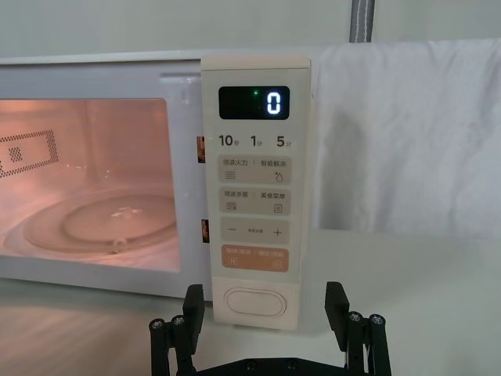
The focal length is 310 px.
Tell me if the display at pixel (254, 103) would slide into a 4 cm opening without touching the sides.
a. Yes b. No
a
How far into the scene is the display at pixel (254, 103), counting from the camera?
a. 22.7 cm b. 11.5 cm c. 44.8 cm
a
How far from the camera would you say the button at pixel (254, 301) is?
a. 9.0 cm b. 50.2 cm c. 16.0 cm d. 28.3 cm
d
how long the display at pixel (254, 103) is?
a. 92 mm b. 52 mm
b
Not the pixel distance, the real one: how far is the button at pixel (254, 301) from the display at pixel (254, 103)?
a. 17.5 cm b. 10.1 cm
a
